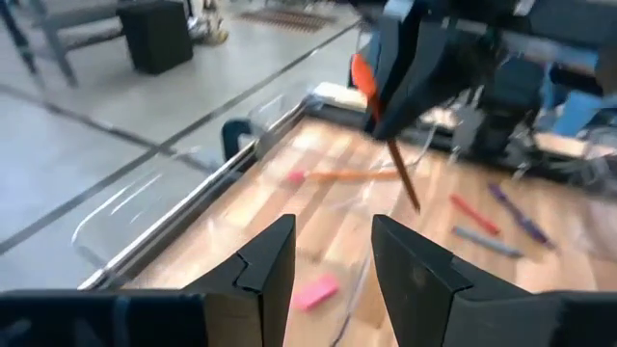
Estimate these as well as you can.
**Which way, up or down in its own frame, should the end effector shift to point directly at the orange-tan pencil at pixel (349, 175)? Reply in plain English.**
To aim directly at the orange-tan pencil at pixel (349, 175), the end effector must shift, in its own frame, down.

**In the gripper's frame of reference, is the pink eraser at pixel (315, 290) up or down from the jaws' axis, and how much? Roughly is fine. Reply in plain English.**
The up/down move of the end effector in its own frame that lines it up with the pink eraser at pixel (315, 290) is 18 centimetres down.

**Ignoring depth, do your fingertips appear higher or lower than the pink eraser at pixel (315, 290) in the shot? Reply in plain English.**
In the shot, the fingertips appear higher than the pink eraser at pixel (315, 290).

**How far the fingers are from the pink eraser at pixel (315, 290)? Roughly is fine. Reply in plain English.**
Measured at the fingertips, my distance to the pink eraser at pixel (315, 290) is 26 centimetres.

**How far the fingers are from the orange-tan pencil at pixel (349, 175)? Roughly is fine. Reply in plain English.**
Measured at the fingertips, my distance to the orange-tan pencil at pixel (349, 175) is 40 centimetres.

